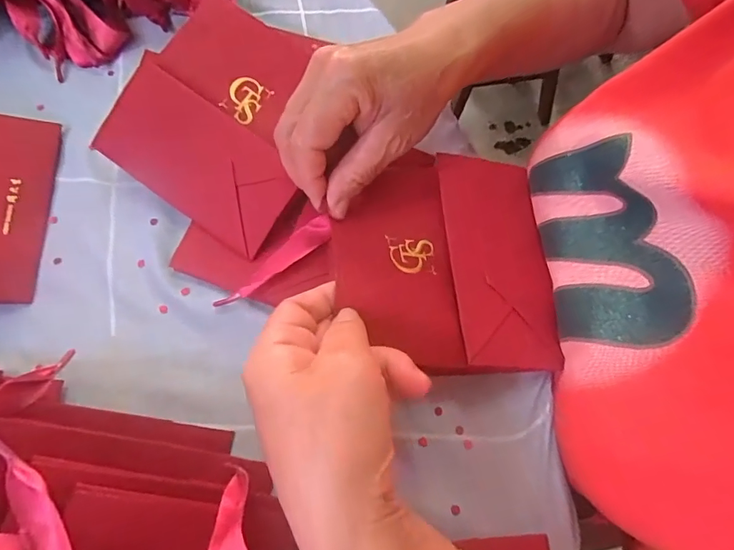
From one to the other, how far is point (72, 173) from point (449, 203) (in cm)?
27.5

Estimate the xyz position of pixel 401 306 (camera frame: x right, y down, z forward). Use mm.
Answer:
(18, 17, 244)

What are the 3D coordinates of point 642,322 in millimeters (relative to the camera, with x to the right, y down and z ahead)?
(129, 22, 213)

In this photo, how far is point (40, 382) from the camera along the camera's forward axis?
0.711 feet

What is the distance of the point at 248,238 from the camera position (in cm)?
29.2

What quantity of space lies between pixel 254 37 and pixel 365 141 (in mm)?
143

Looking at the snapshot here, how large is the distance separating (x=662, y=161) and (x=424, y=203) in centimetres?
12.9

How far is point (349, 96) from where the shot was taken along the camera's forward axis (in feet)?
0.748

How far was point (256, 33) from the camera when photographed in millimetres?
323

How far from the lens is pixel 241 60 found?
0.305 m

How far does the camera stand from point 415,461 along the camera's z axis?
255 mm

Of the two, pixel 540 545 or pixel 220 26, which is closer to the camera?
pixel 540 545

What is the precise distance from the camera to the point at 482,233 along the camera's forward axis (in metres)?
0.286

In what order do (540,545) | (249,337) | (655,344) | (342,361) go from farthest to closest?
(249,337) → (540,545) → (655,344) → (342,361)

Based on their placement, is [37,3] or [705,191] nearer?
[705,191]

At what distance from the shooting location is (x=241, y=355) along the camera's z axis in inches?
11.00

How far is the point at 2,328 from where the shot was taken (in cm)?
29.4

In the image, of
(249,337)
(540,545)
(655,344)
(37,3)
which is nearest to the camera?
(655,344)

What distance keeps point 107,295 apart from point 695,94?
34.8 centimetres

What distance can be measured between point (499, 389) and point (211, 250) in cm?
20.1

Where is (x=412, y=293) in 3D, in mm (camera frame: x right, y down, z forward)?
(25, 11, 253)

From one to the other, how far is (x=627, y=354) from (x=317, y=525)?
15.8 cm
